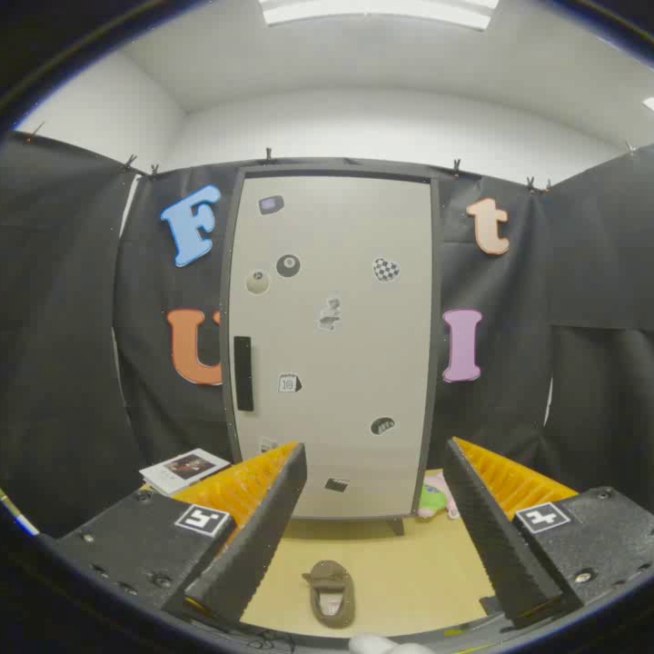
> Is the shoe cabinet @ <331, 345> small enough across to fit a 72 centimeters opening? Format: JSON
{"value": true}
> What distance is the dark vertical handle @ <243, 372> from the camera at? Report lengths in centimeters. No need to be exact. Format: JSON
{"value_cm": 49}
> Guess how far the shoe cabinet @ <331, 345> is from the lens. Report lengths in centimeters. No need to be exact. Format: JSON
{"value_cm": 51}
